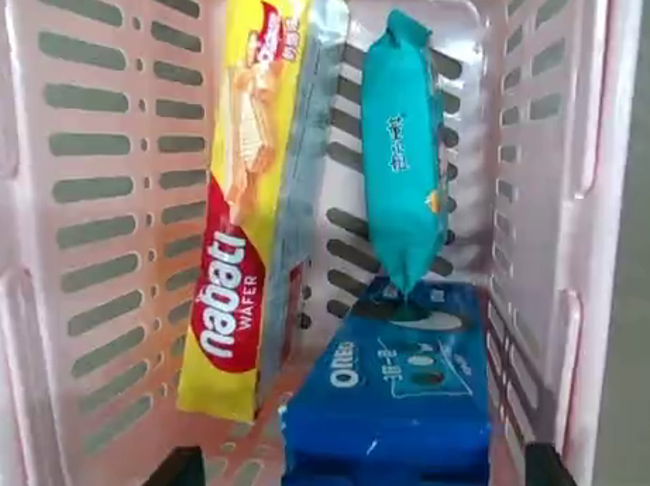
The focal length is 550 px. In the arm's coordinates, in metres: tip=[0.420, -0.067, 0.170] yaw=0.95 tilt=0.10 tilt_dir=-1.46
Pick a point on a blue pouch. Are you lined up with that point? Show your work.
Blue pouch: pixel (391, 458)
Spot straight below the gripper: (369, 448)
Error right in the picture: about 0.006 m
Error up in the picture: about 0.000 m
Picture right, in the arm's axes = (cos(yaw), sin(yaw)) = (cos(0.95), sin(0.95)) = (0.582, 0.813)
Picture up, in the arm's axes = (-sin(yaw), cos(yaw)) = (-0.813, 0.582)
Move = error right * picture right + error up * picture up = 0.006 * (0.582, 0.813) + 0.000 * (-0.813, 0.582) = (0.003, 0.005) m
Target = tip + move = (0.420, -0.067) + (0.003, 0.005) = (0.423, -0.062) m
Length of the move = sqrt(0.003^2 + 0.005^2) = 0.006 m
Lined up (within 0.02 m)? 0.006 < 0.02, so yes
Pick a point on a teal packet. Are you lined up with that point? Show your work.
Teal packet: pixel (405, 150)
Spot straight below the gripper: (369, 448)
Error right in the picture: about 0.003 m
Error up in the picture: about 0.086 m
Picture right, in the arm's axes = (cos(yaw), sin(yaw)) = (cos(0.95), sin(0.95)) = (0.582, 0.813)
Picture up, in the arm's axes = (-sin(yaw), cos(yaw)) = (-0.813, 0.582)
Move = error right * picture right + error up * picture up = 0.003 * (0.582, 0.813) + 0.086 * (-0.813, 0.582) = (-0.068, 0.052) m
Target = tip + move = (0.420, -0.067) + (-0.068, 0.052) = (0.352, -0.015) m
Length of the move = sqrt((-0.068)^2 + 0.052^2) = 0.086 m
Lined up (within 0.02 m)? 0.086 >= 0.02, so no
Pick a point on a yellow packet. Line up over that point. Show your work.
Yellow packet: pixel (250, 186)
Spot straight below the gripper: (369, 448)
Error right in the picture: about -0.055 m
Error up in the picture: about 0.071 m
Picture right, in the arm's axes = (cos(yaw), sin(yaw)) = (cos(0.95), sin(0.95)) = (0.582, 0.813)
Picture up, in the arm's axes = (-sin(yaw), cos(yaw)) = (-0.813, 0.582)
Move = error right * picture right + error up * picture up = -0.055 * (0.582, 0.813) + 0.071 * (-0.813, 0.582) = (-0.090, -0.003) m
Target = tip + move = (0.420, -0.067) + (-0.090, -0.003) = (0.330, -0.070) m
Length of the move = sqrt((-0.090)^2 + (-0.003)^2) = 0.090 m
Lined up before the move (within 0.02 m)? 0.090 >= 0.02, so no
